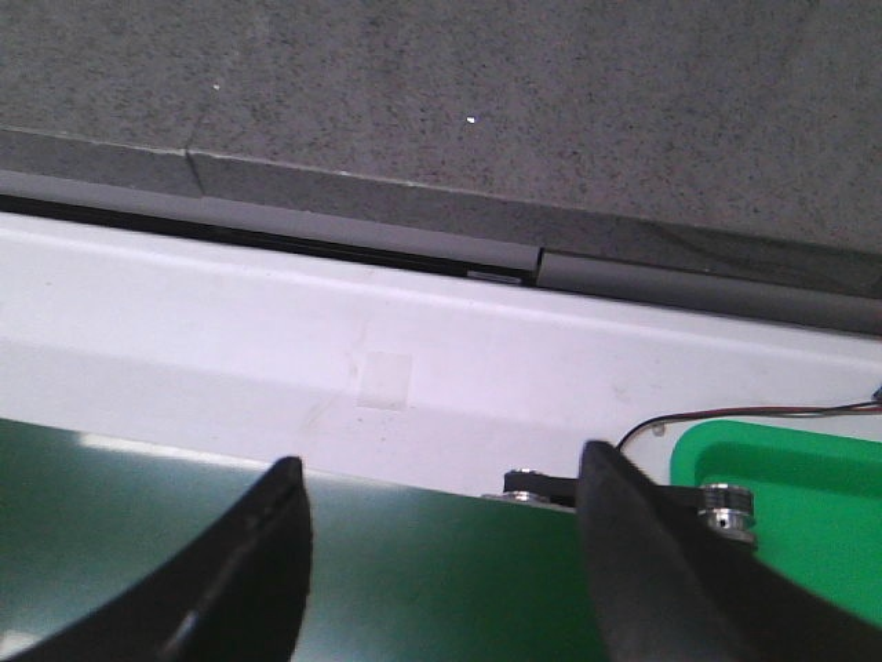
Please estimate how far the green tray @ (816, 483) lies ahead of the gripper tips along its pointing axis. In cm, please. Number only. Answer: 23.8
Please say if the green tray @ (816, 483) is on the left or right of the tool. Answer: right
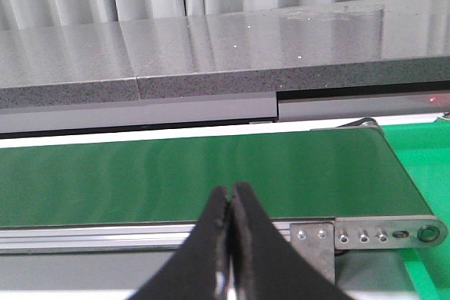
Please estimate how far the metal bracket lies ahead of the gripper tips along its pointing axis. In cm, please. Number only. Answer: 14.6
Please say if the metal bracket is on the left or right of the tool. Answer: right
